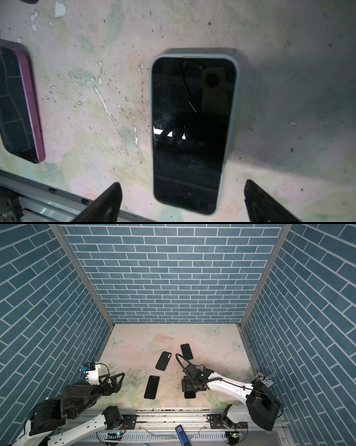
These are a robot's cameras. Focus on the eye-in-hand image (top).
Prompt: how wide would u say the phone @ (x=192, y=134) is
Response: 0.075 m

Prompt: What's the end-to-end length of the phone @ (x=192, y=134)?
Response: 0.148 m

Prompt: What distance separates the phone @ (x=192, y=134) from the camera?
Response: 0.115 m

